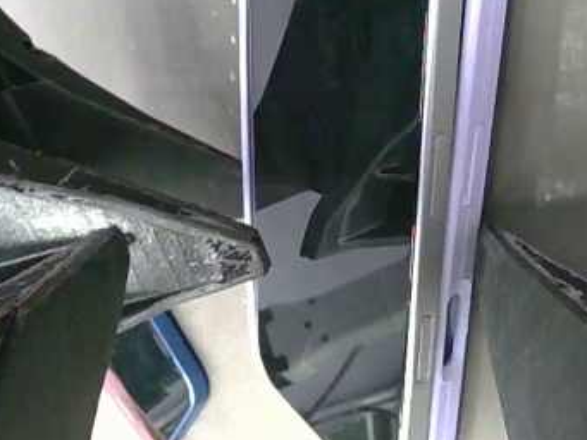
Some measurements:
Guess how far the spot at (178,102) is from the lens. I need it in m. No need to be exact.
0.24 metres.

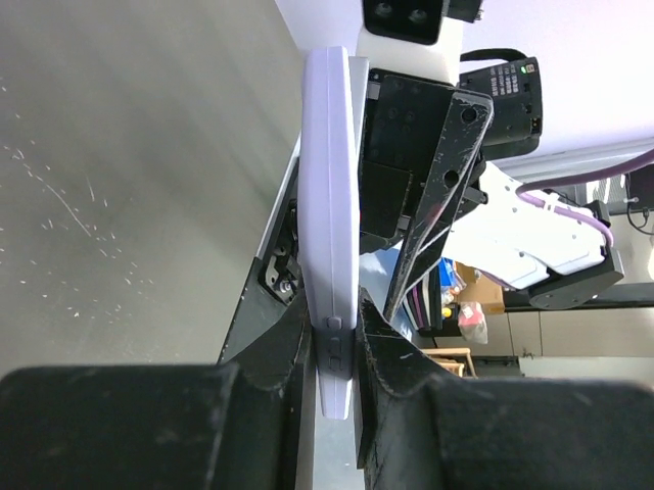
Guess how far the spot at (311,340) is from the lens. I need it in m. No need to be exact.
0.10 metres.

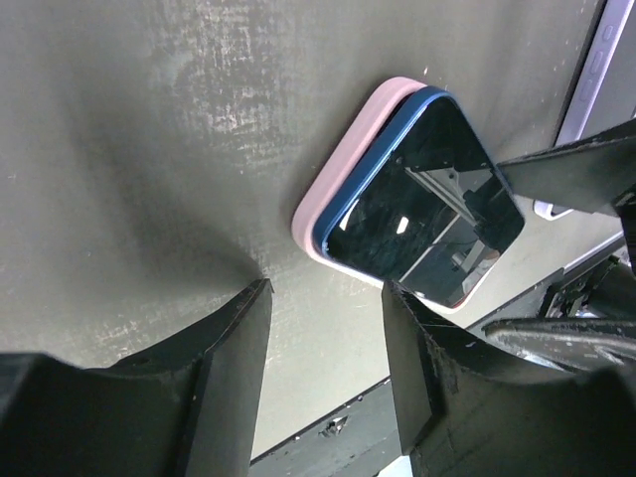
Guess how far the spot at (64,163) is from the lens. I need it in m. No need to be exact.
0.09 metres.

